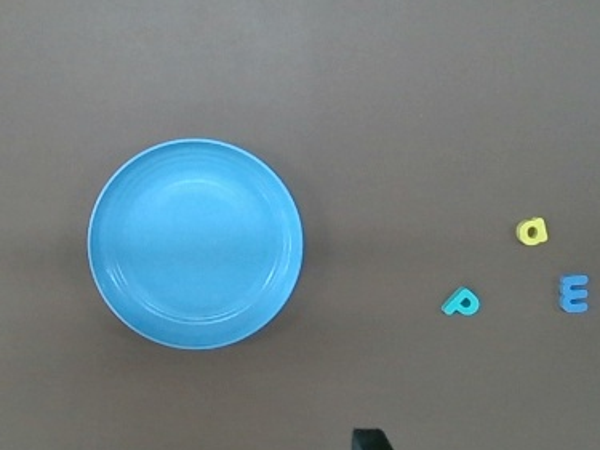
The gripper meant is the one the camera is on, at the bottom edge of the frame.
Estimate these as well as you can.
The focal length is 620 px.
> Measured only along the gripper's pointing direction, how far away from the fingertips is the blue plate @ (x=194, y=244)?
42.5 cm.
